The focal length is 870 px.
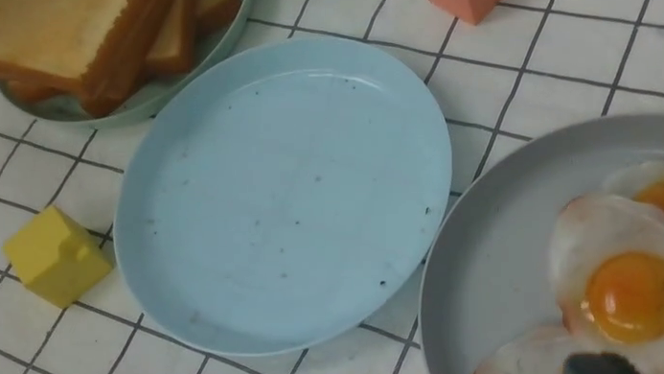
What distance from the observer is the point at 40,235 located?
464 millimetres

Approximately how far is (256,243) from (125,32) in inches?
5.40

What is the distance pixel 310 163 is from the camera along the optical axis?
472 millimetres

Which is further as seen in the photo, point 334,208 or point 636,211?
point 334,208

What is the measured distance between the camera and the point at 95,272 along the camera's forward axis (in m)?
0.473

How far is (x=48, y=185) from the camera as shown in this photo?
0.527 meters

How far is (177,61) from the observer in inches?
19.51

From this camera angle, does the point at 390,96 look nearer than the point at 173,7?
Yes

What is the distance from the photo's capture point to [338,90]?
48.8 centimetres

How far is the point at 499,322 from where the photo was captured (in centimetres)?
39.3

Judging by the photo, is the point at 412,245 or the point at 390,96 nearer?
the point at 412,245

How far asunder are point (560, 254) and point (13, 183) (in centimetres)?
33.6

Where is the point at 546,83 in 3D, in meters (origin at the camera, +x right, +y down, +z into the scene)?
(0.111, -0.053, 0.450)

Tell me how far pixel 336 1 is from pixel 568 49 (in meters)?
0.144

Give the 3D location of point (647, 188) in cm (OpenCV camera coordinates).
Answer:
(14.3, 0.1, 39.5)

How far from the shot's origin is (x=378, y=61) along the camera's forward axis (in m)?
0.473

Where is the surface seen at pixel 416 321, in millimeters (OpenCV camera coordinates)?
(40, 64, 409)

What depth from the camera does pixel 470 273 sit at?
408 millimetres

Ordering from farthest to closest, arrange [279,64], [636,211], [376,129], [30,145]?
1. [30,145]
2. [279,64]
3. [376,129]
4. [636,211]

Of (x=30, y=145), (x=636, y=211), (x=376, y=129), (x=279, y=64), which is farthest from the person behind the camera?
(x=30, y=145)

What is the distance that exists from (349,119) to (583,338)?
0.177 m

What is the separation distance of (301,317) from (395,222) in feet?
0.221

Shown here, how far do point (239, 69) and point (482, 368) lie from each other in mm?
226
